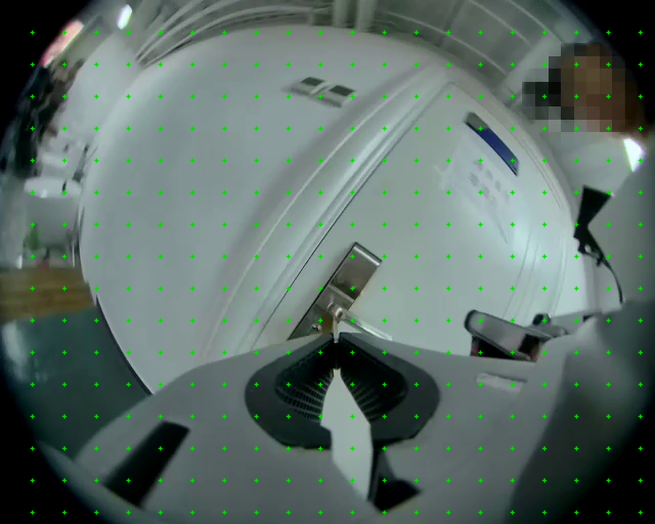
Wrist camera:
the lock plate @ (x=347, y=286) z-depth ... 319 mm
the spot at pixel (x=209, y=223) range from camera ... 334 mm
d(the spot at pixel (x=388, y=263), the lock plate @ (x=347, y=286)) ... 104 mm
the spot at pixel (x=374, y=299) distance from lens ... 329 mm
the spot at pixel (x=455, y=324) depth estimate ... 322 mm
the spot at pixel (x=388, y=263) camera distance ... 329 mm
